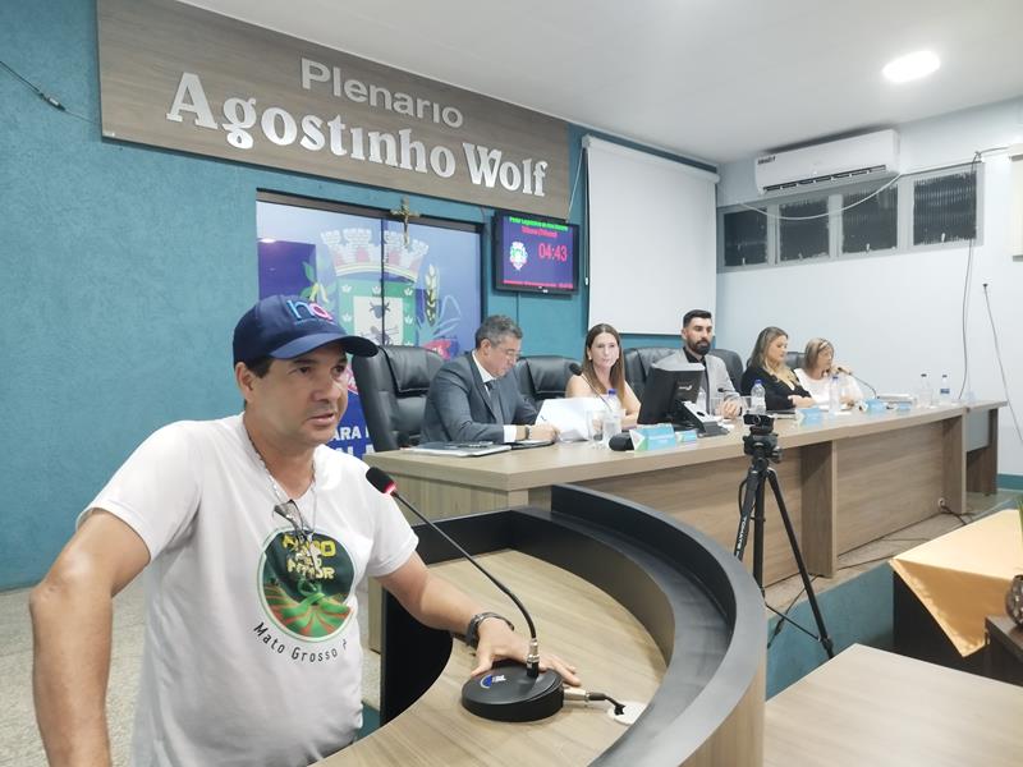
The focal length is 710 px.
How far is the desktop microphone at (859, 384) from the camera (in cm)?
491.0
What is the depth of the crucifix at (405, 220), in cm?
498.1
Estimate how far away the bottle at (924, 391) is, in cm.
523.8
